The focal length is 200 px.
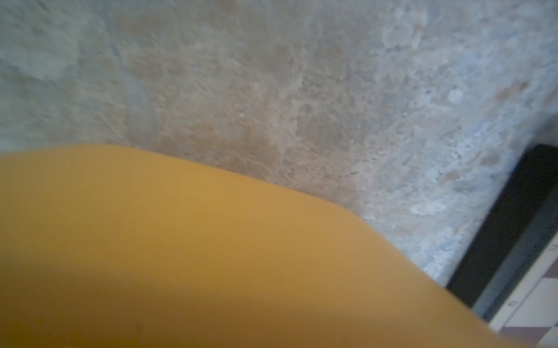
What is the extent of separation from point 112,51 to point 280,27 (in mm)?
51

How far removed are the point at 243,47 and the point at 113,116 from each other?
0.048 m

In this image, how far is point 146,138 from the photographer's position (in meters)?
0.068

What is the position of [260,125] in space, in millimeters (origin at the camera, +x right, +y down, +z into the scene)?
(-3, -20, 70)

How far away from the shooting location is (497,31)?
65 millimetres

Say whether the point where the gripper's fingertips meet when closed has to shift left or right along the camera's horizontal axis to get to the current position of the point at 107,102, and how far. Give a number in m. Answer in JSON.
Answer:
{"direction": "left", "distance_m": 0.052}

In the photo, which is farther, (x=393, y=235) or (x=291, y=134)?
(x=393, y=235)

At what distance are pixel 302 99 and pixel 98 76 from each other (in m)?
0.065

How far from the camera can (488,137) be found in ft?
0.259

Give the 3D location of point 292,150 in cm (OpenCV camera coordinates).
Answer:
(0.9, -1.2, 7.4)

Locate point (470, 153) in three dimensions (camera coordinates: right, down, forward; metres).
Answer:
(0.084, -0.012, 0.081)

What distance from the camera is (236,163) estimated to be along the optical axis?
0.074 meters

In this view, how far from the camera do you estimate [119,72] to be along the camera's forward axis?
61 millimetres

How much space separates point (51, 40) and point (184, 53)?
0.120 ft

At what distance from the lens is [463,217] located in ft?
0.304

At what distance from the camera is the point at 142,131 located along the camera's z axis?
2.65 inches

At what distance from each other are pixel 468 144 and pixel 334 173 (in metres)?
0.056

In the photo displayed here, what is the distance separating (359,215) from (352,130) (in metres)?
0.036

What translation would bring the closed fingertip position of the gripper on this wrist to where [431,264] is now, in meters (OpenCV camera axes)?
(0.086, -0.012, 0.008)

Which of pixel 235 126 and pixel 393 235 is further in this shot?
pixel 393 235

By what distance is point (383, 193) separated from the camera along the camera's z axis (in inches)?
3.33

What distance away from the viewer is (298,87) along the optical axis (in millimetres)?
67

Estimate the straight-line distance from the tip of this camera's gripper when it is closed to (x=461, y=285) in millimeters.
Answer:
103
